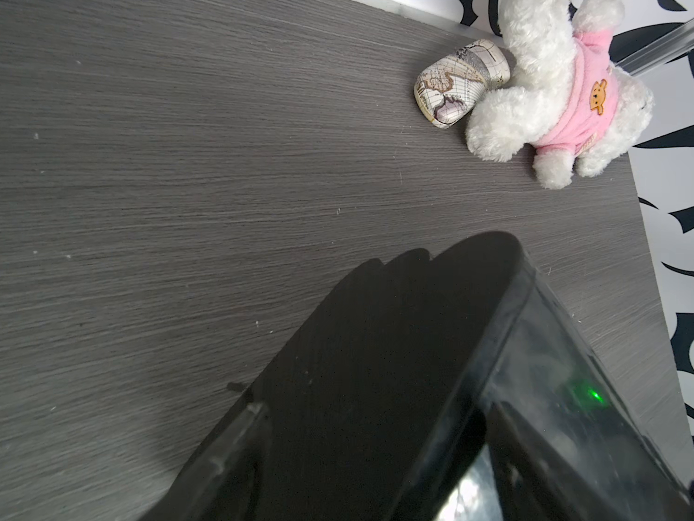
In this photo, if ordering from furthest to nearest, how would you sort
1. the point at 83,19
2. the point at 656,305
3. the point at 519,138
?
the point at 656,305, the point at 519,138, the point at 83,19

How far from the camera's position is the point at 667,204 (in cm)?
56.3

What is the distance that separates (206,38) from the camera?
0.846 feet

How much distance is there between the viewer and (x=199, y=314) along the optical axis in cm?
23.2

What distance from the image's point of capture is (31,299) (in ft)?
0.653

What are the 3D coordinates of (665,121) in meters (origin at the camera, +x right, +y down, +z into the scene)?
(0.631, -0.257, 0.551)

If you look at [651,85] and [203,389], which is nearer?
[203,389]

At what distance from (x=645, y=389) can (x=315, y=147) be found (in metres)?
0.633

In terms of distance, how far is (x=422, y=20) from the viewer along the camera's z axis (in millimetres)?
378

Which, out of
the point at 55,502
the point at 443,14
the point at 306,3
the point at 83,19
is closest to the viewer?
the point at 55,502

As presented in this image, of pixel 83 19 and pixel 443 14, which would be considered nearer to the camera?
pixel 83 19

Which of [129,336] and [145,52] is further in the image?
[145,52]

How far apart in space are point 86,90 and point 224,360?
0.197 metres

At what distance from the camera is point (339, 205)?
0.947ft

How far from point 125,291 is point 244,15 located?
0.234 metres

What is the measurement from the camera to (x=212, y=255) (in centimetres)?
24.0

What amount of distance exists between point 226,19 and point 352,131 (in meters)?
0.136

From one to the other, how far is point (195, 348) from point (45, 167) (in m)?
0.141

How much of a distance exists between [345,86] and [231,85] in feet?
0.354

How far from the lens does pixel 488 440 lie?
0.084m

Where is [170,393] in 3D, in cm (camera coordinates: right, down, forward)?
(-11.5, 8.1, 22.0)

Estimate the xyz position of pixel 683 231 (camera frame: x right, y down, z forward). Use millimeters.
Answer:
(656, -53, 548)

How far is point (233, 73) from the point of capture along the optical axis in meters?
0.263
